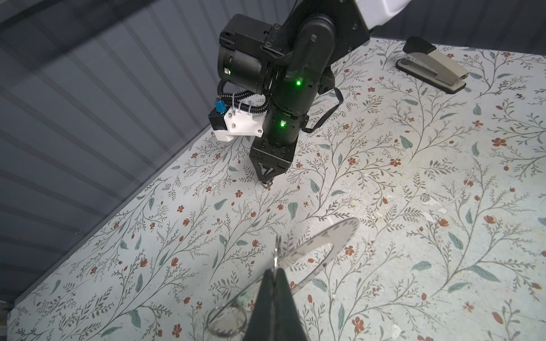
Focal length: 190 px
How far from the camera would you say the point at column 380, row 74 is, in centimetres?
49.3 centimetres.
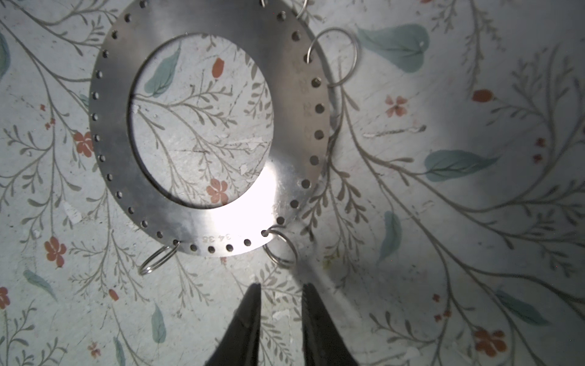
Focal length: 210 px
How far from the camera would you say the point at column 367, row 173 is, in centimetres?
10.6 centimetres.
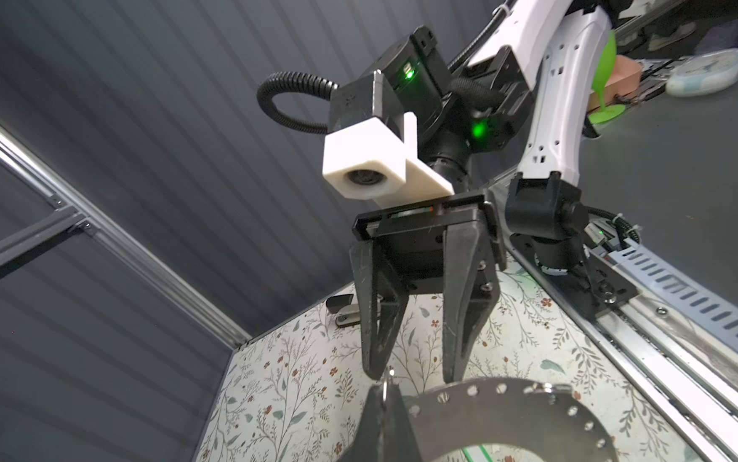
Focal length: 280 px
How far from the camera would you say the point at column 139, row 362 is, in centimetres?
59.7 centimetres.
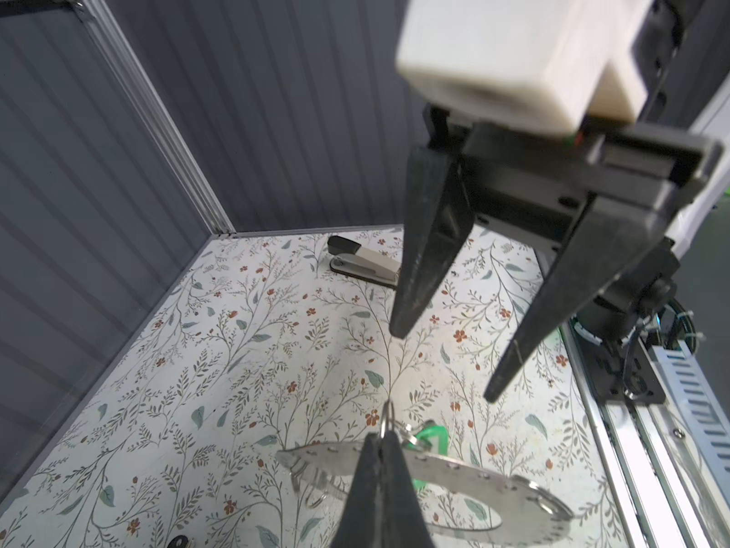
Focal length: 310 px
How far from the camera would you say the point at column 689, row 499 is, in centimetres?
27.3 centimetres.
